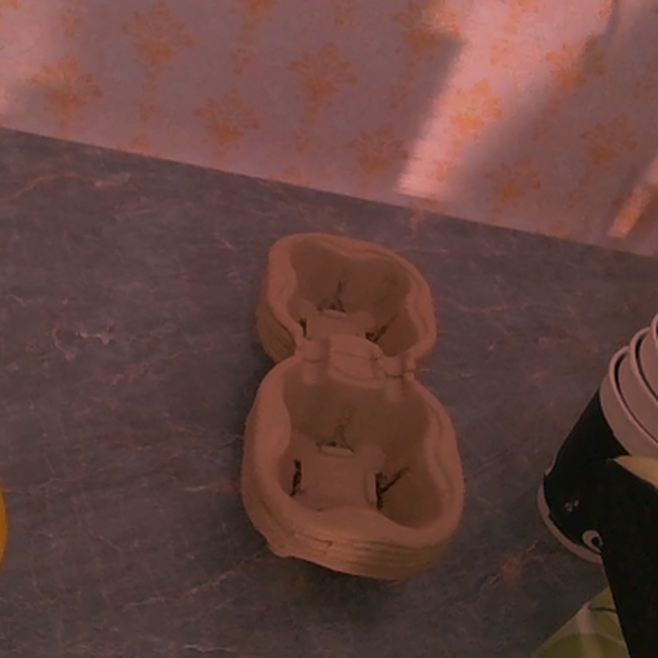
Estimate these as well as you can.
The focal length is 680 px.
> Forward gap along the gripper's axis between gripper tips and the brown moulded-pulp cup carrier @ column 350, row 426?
8.9 inches
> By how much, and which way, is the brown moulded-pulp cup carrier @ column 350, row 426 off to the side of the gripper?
right: 1.2 inches
